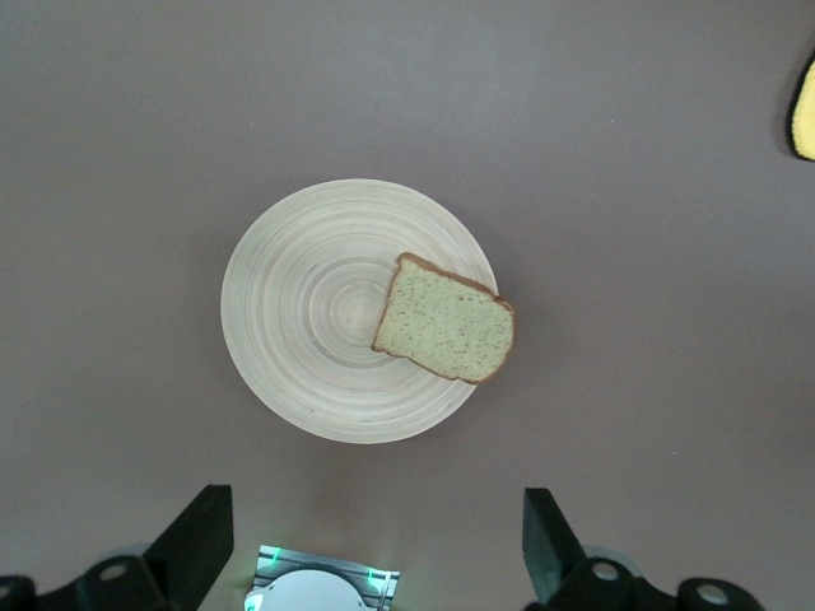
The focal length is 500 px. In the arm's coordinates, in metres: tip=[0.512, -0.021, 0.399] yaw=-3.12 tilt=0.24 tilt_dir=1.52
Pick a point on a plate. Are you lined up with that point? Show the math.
Plate: at (312, 266)
Going straight down, the gripper lands at: (406, 256)
Error right in the image ≈ -0.103 m
Error up in the image ≈ -0.013 m
Image right, in the arm's axes = (cos(yaw), sin(yaw)) = (cos(-3.12), sin(-3.12)) = (-1.000, -0.022)
Image up, in the arm's axes = (-sin(yaw), cos(yaw)) = (0.022, -1.000)
Move = error right × image right + error up × image up = -0.103 × (-1.000, -0.022) + (-0.013) × (0.022, -1.000) = (0.103, 0.015) m
Goal = tip + move = (0.512, -0.021) + (0.103, 0.015) = (0.615, -0.006) m
Distance to move = √(0.103² + 0.015²) = 0.104 m
Lined up (within 0.02 m)? 0.104 ≥ 0.02, so no
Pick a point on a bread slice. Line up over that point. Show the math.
Bread slice: at (446, 321)
Going straight down, the gripper lands at: (406, 256)
Error right in the image ≈ 0.041 m
Error up in the image ≈ -0.067 m
Image right, in the arm's axes = (cos(yaw), sin(yaw)) = (cos(-3.12), sin(-3.12)) = (-1.000, -0.022)
Image up, in the arm's axes = (-sin(yaw), cos(yaw)) = (0.022, -1.000)
Move = error right × image right + error up × image up = 0.041 × (-1.000, -0.022) + (-0.067) × (0.022, -1.000) = (-0.042, 0.066) m
Goal = tip + move = (0.512, -0.021) + (-0.042, 0.066) = (0.470, 0.045) m
Distance to move = √((-0.042)² + 0.066²) = 0.078 m
Lined up already (within 0.02 m)? 0.078 ≥ 0.02, so no
